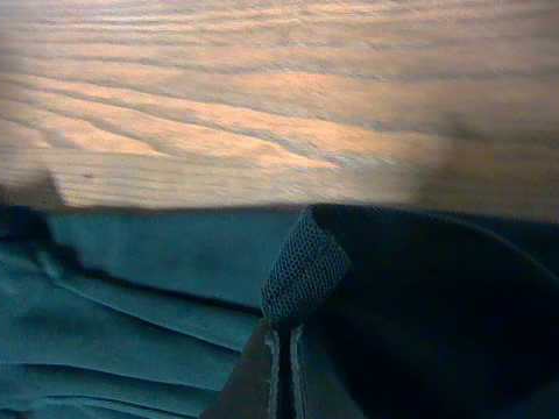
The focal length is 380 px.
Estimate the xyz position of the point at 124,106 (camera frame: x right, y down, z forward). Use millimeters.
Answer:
(-99, -65, 240)

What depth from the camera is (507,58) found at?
168 millimetres

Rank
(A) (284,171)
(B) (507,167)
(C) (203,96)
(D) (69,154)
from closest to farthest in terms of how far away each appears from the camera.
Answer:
1. (B) (507,167)
2. (A) (284,171)
3. (C) (203,96)
4. (D) (69,154)

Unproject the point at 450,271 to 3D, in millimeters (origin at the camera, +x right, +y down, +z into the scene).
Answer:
(74, 27, 162)

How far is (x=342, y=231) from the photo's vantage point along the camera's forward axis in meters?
0.178

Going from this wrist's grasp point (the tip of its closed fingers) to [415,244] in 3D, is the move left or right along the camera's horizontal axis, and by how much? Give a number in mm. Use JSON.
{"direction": "right", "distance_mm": 59}

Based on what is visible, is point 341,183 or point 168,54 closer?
point 341,183

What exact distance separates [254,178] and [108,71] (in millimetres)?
130

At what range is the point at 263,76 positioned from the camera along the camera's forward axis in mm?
209

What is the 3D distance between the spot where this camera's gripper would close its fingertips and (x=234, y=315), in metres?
0.104

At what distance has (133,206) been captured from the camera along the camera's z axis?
23.0cm

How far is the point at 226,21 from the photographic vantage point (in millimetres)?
221

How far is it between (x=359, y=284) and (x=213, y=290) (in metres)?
0.078

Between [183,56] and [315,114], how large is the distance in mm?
94

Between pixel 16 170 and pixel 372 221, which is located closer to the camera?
pixel 372 221

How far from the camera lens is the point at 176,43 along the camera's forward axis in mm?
231

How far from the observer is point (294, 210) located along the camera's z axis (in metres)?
0.196

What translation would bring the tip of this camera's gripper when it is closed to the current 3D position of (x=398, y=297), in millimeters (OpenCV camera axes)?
(52, 5, 73)

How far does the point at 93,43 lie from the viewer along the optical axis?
25.5 cm

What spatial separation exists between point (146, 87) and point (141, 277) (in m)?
0.117

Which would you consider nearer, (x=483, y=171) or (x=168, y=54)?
(x=483, y=171)

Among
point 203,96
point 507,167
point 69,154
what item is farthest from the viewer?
point 69,154

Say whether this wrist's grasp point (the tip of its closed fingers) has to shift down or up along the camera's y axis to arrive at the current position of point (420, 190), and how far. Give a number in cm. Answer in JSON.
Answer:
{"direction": "up", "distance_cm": 4.3}

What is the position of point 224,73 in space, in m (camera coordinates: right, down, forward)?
(-0.032, -0.078, 0.218)

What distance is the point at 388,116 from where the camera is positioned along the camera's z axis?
0.184 meters

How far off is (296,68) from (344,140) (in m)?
0.049

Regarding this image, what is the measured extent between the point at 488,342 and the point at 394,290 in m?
0.045
